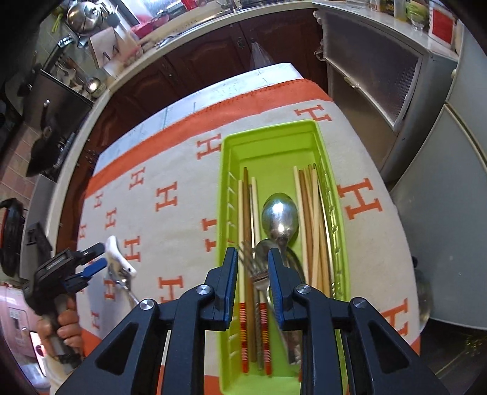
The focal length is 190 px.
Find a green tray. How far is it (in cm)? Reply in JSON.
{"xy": [269, 151], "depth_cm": 23.8}
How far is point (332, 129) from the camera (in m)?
0.234
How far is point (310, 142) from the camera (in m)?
0.221
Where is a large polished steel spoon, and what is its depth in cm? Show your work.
Location: (279, 211)
Edges: (261, 224), (295, 231)
Span in pixels = sqrt((295 - 261)^2 + (231 - 224)^2) = 35 px
Real span ≈ 3.8 cm
Distance from the camera = focal length * real span / span in pixels = 190 * 3.8 / 35 = 20.6 cm
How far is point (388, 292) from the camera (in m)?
0.144
